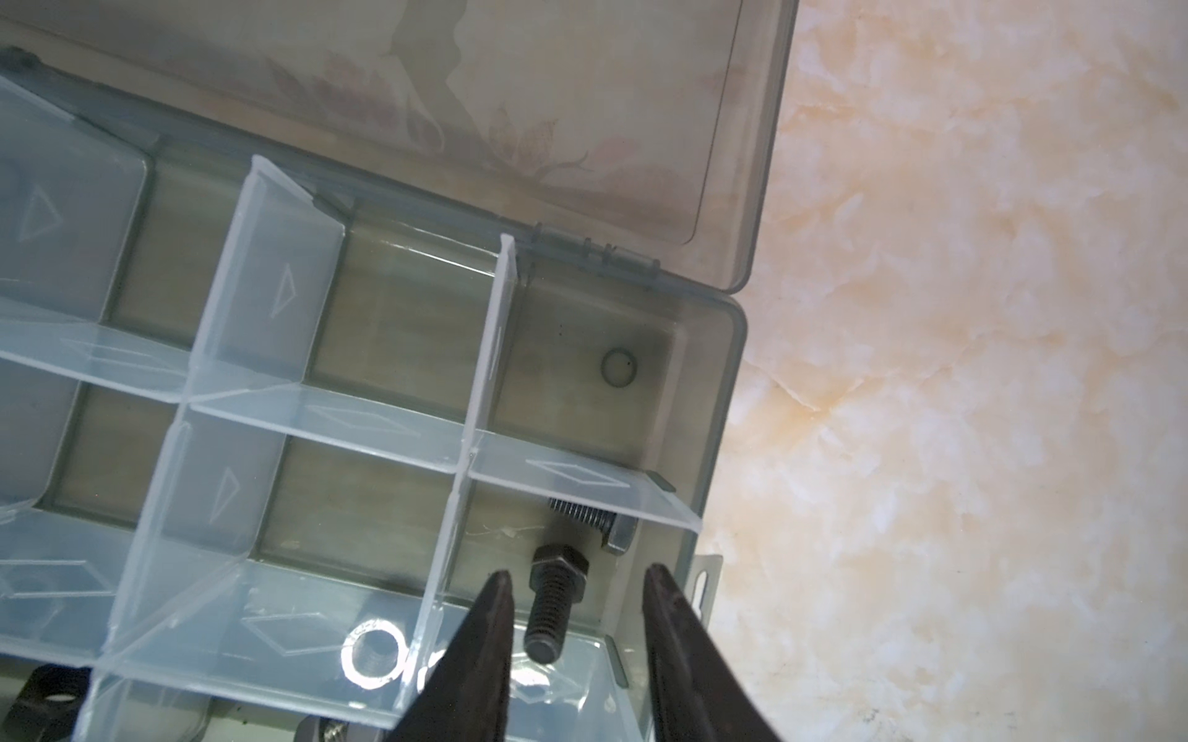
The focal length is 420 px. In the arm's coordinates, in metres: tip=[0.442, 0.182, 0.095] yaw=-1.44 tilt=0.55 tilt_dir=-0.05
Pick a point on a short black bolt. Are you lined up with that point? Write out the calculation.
Short black bolt: pixel (559, 562)
Going straight down, the gripper lands at: (565, 513)
Offset right in the picture ≈ -0.002 m
Offset up in the picture ≈ -0.018 m
Picture right, in the arm's axes = (cos(yaw), sin(yaw)) = (cos(-1.44), sin(-1.44)) = (0.130, -0.991)
Picture up, in the arm's axes = (-sin(yaw), cos(yaw)) = (0.991, 0.130)
Move = offset right × picture right + offset up × picture up = -0.002 × (0.130, -0.991) + (-0.018) × (0.991, 0.130) = (-0.018, 0.000) m
Goal = tip + move = (0.442, 0.182) + (-0.018, 0.000) = (0.424, 0.182) m
Distance to move = √((-0.018)² + 0.000²) = 0.018 m
Lined up (within 0.02 m)? 0.018 < 0.02, so yes
